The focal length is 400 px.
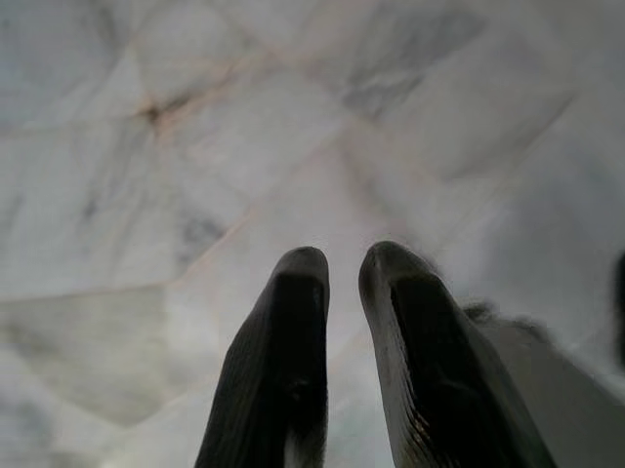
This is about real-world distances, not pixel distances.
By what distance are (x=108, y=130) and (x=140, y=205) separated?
0.567ft

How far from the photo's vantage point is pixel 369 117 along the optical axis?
2.226ft

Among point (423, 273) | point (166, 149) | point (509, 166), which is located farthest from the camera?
point (166, 149)

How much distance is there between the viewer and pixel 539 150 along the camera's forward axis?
25.68 inches

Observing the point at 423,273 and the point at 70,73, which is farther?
the point at 70,73

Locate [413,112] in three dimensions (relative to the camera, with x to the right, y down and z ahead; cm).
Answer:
(16.4, -20.6, 66.8)

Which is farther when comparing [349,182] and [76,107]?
[76,107]

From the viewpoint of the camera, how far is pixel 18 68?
833 mm

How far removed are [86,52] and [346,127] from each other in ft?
1.862

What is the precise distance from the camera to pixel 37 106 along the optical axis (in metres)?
0.824

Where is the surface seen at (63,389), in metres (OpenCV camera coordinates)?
(-0.514, 0.316, 0.809)

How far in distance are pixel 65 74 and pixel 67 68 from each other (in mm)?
13

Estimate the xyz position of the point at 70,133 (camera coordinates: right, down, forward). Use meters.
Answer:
(-0.500, -0.208, 0.808)

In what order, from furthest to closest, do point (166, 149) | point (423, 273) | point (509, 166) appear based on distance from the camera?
point (166, 149)
point (509, 166)
point (423, 273)

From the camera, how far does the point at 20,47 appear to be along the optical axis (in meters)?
0.833

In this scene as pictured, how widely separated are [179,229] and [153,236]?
0.057 meters

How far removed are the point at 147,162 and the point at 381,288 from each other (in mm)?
781

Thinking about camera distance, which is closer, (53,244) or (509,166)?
(509,166)

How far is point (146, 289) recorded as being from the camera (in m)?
0.760

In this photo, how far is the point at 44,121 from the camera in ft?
2.690

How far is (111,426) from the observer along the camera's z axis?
78.6 centimetres

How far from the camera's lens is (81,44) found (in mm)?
811

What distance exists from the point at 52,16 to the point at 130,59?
20.8 centimetres
